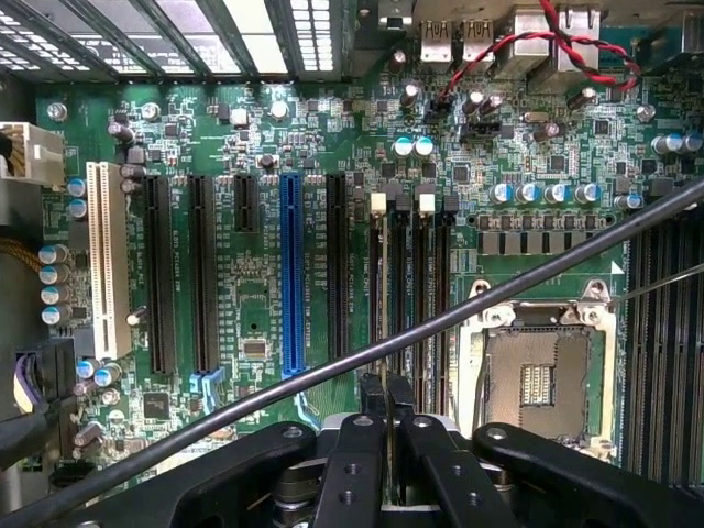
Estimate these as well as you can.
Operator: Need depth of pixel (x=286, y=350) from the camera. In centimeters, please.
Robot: 19.7 centimeters
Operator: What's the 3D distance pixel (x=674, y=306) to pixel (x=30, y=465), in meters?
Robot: 0.296 meters
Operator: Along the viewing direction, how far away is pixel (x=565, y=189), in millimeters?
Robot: 195 millimeters
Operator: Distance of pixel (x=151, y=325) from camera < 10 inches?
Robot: yes
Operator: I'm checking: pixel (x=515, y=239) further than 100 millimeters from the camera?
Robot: yes
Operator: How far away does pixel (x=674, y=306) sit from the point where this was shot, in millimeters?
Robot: 207 millimeters
